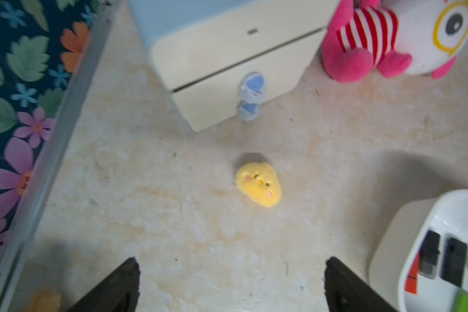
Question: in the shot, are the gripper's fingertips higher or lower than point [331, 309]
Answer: In the shot, the gripper's fingertips appear higher than point [331, 309].

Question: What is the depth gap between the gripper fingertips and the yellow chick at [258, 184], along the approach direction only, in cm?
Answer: Looking down the gripper's axis, the fingertips are behind the yellow chick at [258, 184] by 14.3 centimetres.

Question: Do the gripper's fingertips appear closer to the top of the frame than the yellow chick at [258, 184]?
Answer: No.

